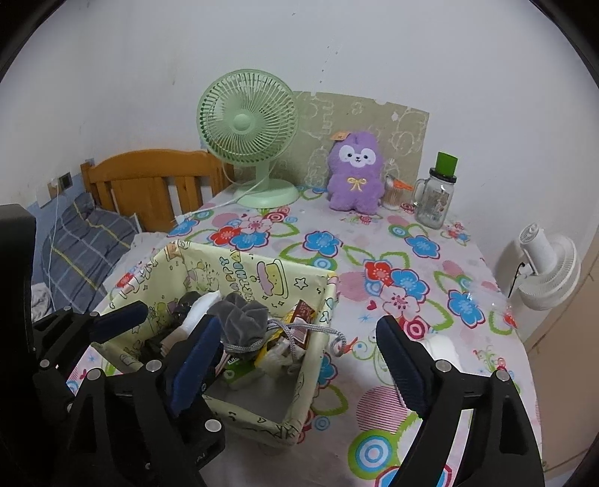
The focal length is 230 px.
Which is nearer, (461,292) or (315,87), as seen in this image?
(461,292)

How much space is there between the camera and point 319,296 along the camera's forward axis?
0.761 ft

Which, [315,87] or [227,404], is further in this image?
[315,87]

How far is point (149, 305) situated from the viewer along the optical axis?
0.209 metres

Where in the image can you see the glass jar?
[436, 201]

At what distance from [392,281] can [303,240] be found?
7.09 inches

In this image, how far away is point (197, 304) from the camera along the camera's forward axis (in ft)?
0.752

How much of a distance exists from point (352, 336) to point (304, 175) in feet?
1.693

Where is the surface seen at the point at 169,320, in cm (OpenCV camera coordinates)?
(-15.5, 7.7, 24.2)

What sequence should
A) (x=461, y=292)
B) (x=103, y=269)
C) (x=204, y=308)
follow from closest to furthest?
(x=204, y=308) < (x=461, y=292) < (x=103, y=269)

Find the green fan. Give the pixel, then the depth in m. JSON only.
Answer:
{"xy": [248, 124], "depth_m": 0.381}

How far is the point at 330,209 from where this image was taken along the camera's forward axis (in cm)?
54.4

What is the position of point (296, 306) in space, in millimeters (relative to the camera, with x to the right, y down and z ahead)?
(-1, 49, 222)

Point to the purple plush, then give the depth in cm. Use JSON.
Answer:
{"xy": [355, 172], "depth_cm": 50.0}

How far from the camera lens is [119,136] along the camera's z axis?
65.7cm

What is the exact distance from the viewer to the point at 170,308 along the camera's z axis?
24.5 cm

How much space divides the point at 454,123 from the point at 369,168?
310 mm

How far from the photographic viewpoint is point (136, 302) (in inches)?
5.66

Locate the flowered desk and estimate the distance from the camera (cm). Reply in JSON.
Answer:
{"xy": [392, 239], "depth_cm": 45.0}

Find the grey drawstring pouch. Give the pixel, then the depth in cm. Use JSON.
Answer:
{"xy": [243, 324], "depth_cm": 17.8}

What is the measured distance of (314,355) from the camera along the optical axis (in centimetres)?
14.8

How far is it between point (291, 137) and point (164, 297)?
377 mm
